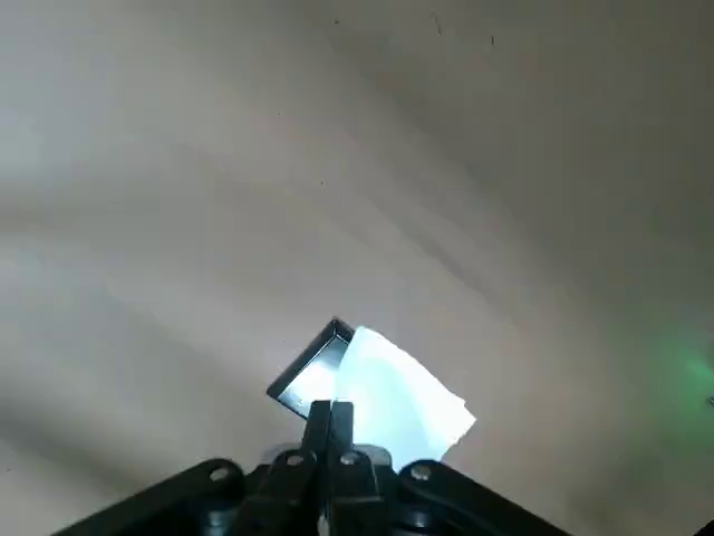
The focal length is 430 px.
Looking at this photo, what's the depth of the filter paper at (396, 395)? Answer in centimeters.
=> ~17.0 cm
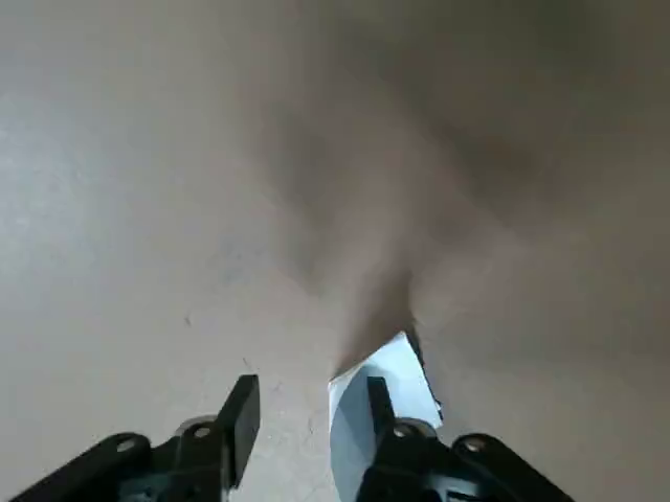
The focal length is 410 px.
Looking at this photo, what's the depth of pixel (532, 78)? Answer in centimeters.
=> ~15.4 cm
